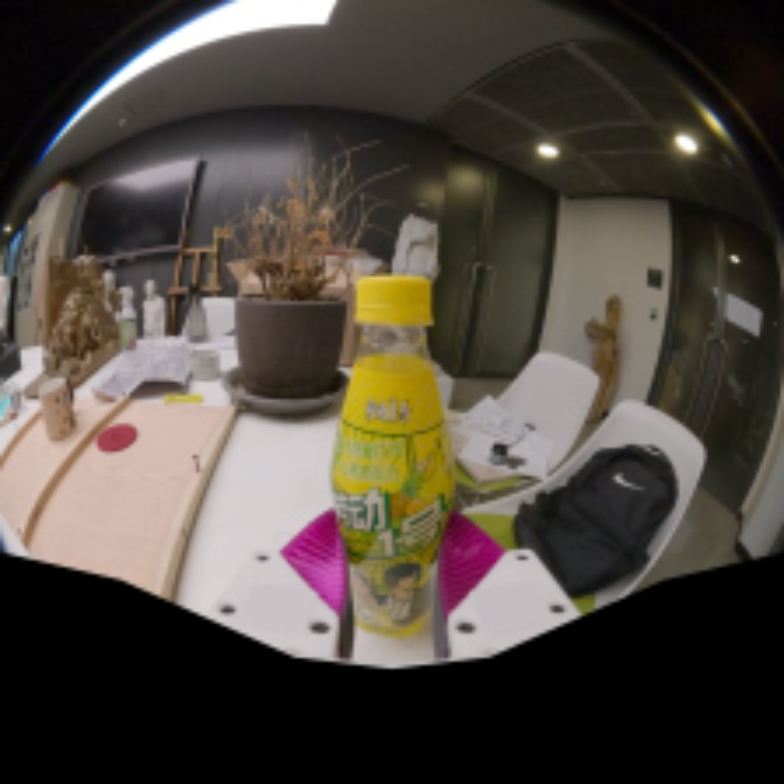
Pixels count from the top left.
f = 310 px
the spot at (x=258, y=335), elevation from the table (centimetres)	14
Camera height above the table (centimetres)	26
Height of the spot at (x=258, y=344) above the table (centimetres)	13
